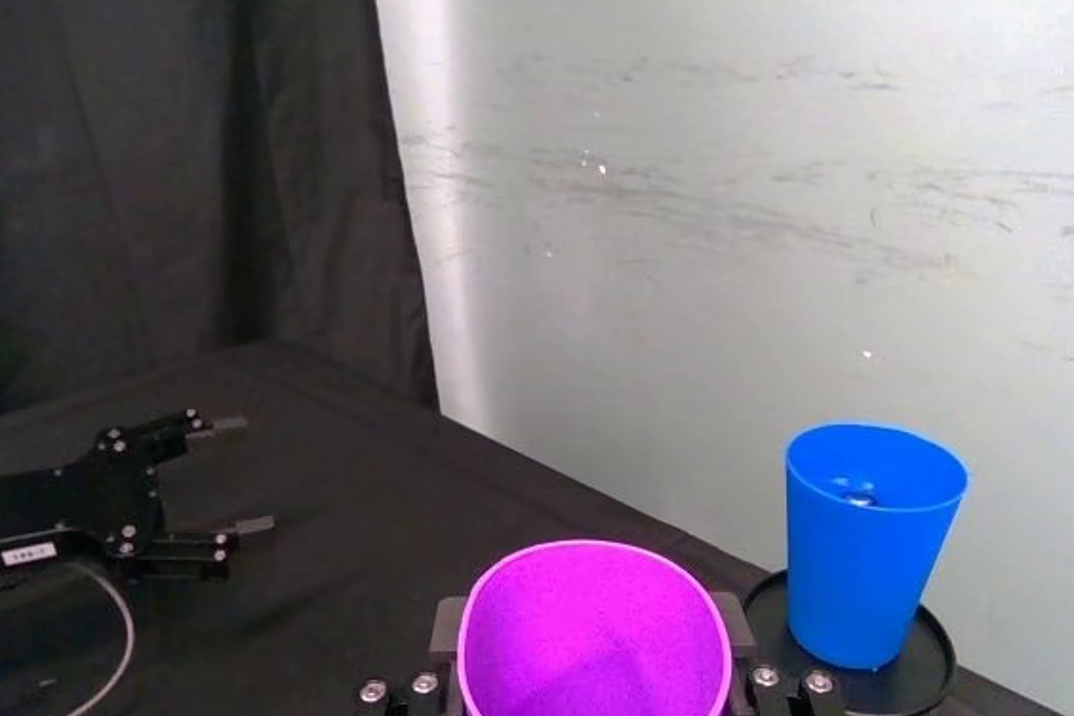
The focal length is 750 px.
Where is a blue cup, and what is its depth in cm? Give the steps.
Position in the image: (861, 602)
Edges: (876, 427), (876, 667)
Span in pixels = 667 - 427 = 240 px
True span ~ 9.4 cm
Distance = focal length * true span / span in pixels = 750 * 9.4 / 240 = 29.4 cm
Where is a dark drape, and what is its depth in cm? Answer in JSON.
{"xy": [162, 170], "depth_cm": 78.3}
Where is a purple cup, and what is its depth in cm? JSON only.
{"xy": [595, 654], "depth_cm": 16.9}
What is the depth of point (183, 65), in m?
0.767
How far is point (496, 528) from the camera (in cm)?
54.4
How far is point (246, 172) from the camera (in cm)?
85.5
